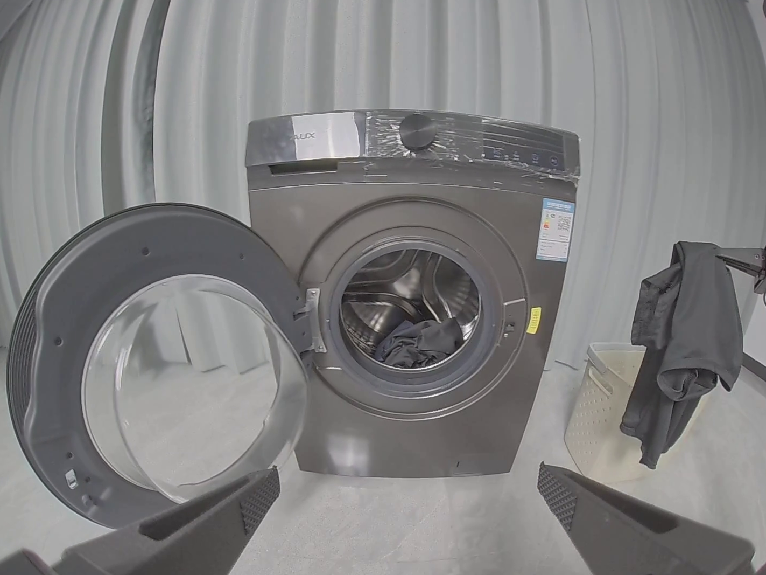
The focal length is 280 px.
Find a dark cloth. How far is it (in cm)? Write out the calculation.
Location: (412, 346)
Endpoints: (417, 323), (419, 367)
Size in the image = √((419 - 417)² + (367 - 323)²) = 44 px
True size ≈ 11.5 cm
Depth = focal length × true size / size in the image = 280 × 11.5 / 44 = 73.2 cm
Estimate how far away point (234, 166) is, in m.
0.86
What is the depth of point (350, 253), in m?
0.49
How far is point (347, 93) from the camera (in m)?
0.79
